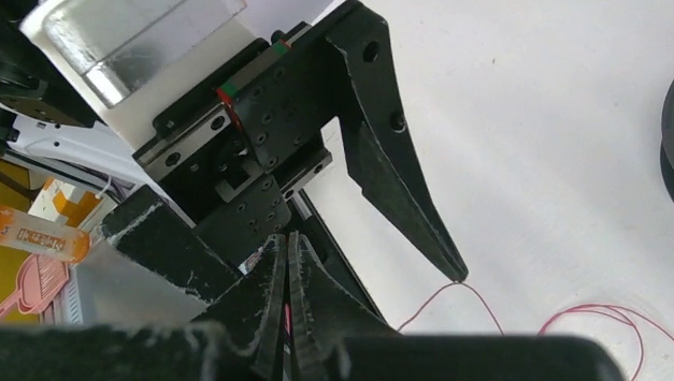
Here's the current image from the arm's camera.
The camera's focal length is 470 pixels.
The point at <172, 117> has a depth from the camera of 0.16 metres.
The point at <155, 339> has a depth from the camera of 0.03 metres.
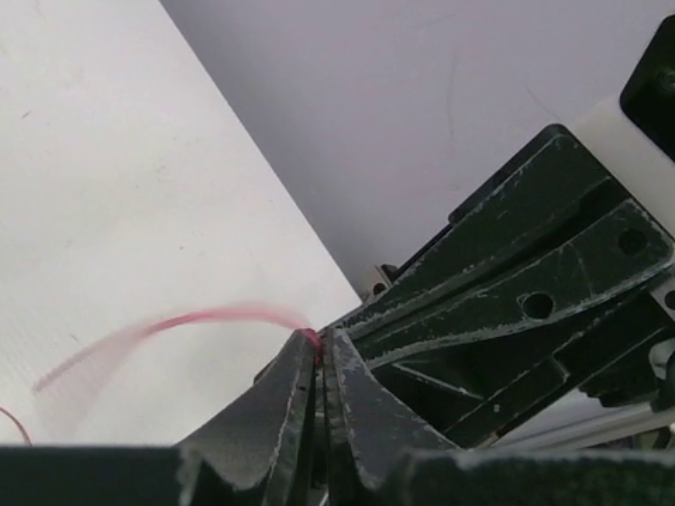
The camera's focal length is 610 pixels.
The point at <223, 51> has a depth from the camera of 0.77 metres.
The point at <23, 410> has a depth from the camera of 0.40 metres.
